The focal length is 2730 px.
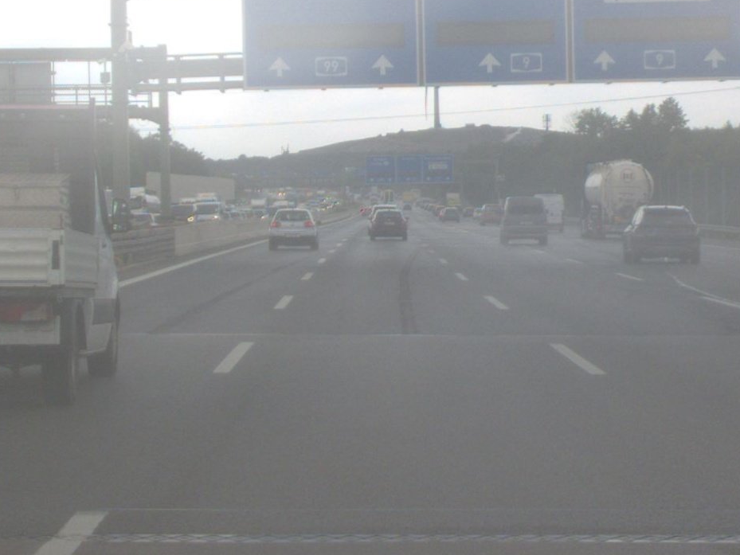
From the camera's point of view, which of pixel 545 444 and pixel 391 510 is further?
pixel 545 444

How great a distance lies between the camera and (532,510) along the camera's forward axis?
1319 centimetres

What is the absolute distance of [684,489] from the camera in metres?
14.4

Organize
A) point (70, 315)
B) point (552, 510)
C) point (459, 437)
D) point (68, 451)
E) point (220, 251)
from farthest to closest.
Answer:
1. point (220, 251)
2. point (70, 315)
3. point (459, 437)
4. point (68, 451)
5. point (552, 510)

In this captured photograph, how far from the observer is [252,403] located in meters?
20.4

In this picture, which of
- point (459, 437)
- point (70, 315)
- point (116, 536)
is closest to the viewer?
point (116, 536)

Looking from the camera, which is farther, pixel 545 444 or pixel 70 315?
pixel 70 315

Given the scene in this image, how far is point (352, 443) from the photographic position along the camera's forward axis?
17.3 m

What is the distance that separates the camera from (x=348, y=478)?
1477cm

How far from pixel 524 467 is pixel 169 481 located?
205cm

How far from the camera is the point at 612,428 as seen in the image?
18294 millimetres

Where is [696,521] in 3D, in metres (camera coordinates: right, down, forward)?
(1.54, 1.14, 12.86)

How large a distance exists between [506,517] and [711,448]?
3856 mm

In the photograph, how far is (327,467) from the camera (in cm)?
1540

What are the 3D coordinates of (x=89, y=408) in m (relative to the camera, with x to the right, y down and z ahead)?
(-1.99, 0.93, 19.47)

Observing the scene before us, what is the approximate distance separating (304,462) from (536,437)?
200 centimetres

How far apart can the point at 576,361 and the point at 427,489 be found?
11534 millimetres

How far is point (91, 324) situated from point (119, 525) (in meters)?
8.05

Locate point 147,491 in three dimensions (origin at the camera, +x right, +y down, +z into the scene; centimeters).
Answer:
(-114, 109, 1402)

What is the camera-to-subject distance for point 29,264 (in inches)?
703

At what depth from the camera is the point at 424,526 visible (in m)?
12.8

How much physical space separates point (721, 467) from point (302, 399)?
6.11 metres

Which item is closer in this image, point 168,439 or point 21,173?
point 168,439
